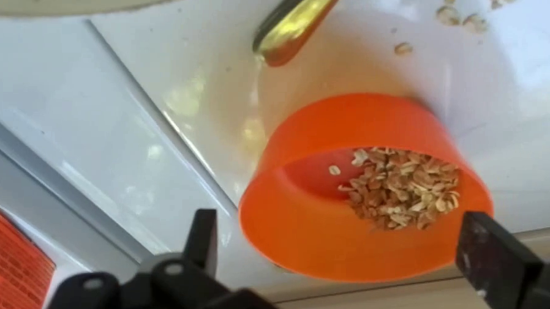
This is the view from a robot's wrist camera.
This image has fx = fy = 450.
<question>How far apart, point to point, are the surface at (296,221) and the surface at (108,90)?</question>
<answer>Approx. 129 millimetres.</answer>
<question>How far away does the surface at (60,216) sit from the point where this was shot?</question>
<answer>Approx. 353 millimetres.</answer>
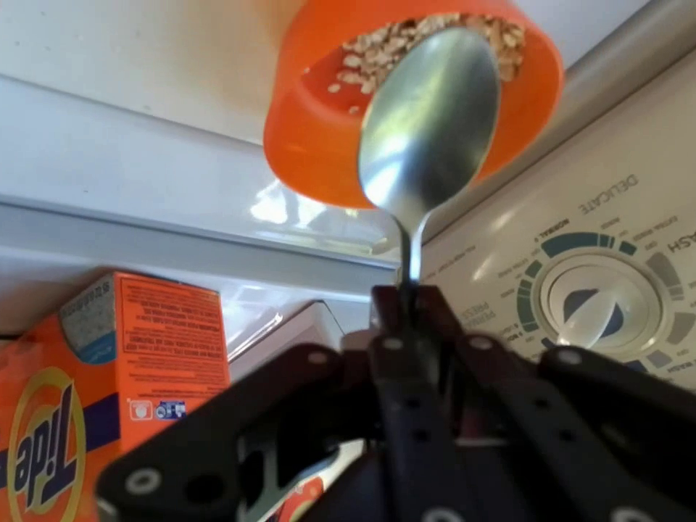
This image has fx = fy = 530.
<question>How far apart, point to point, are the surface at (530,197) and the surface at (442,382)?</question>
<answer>Approx. 217 millimetres.</answer>
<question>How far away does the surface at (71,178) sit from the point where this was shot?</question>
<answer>Approx. 282 millimetres.</answer>
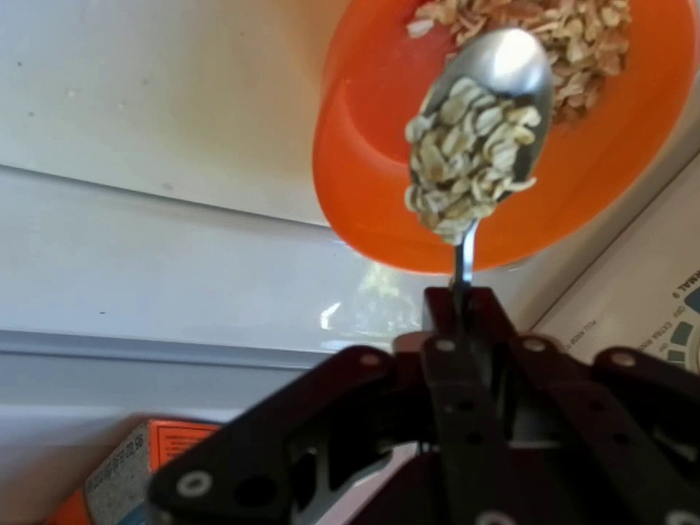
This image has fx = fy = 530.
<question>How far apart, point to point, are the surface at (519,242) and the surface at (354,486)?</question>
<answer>Approx. 131 millimetres.</answer>
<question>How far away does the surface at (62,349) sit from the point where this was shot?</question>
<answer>Approx. 311 millimetres.</answer>
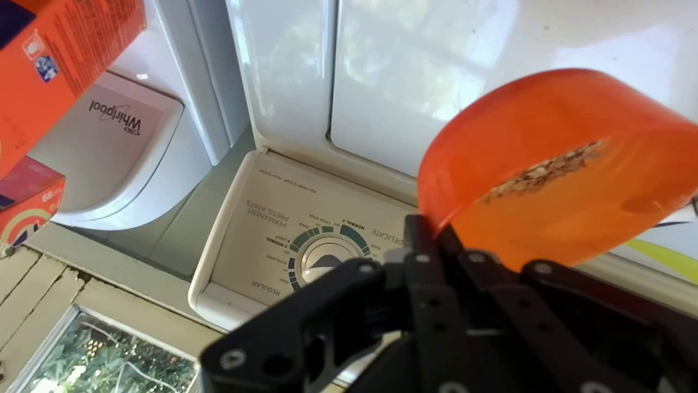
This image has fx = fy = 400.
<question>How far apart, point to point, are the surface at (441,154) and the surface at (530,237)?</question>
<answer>Approx. 89 millimetres.</answer>
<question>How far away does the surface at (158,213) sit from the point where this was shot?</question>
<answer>Approx. 505 millimetres.</answer>
